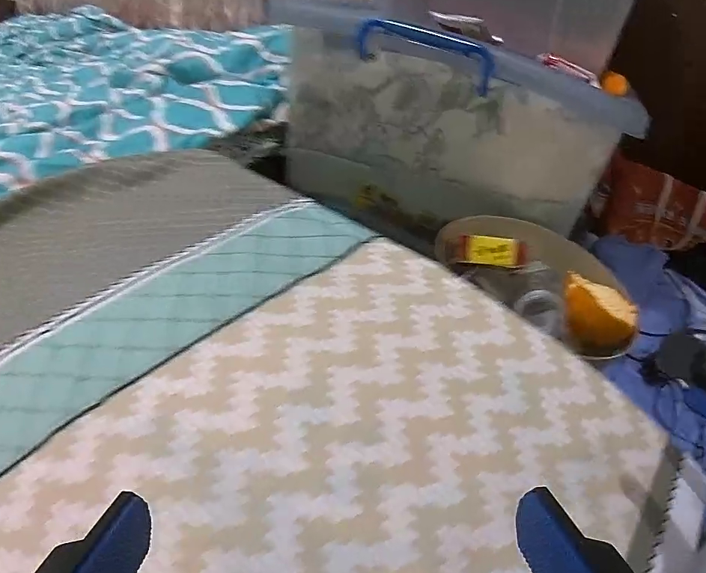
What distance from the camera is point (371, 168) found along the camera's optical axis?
1.890ft

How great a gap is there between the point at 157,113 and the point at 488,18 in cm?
44.5

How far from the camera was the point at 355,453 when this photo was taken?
22.0 cm

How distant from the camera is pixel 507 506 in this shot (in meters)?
0.21

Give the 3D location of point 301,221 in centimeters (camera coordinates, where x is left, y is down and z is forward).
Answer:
(4.4, -5.7, 39.3)

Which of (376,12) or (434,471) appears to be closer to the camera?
(434,471)

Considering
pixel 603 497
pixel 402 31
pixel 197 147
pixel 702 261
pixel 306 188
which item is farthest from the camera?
pixel 702 261

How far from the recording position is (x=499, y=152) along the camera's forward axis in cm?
48.1

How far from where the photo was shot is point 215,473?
19.9 centimetres

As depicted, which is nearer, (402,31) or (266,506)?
(266,506)

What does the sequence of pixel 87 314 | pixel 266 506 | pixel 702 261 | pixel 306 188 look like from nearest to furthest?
pixel 266 506
pixel 87 314
pixel 306 188
pixel 702 261

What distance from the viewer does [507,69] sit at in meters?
0.41

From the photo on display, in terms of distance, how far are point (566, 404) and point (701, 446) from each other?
19.29 inches

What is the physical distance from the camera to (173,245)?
1.149ft

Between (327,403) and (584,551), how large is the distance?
0.595 feet

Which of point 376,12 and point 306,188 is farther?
point 306,188

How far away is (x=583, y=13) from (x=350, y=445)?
52.0 cm

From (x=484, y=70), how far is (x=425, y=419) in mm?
342

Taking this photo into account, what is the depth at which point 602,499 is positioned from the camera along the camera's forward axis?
0.708 feet

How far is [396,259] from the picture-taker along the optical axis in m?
0.36

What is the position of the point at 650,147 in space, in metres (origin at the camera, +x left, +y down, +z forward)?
(-0.757, -0.394, 0.969)

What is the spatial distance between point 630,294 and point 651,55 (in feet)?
2.22

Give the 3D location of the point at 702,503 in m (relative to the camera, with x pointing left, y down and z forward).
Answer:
(-0.242, 0.132, 0.219)
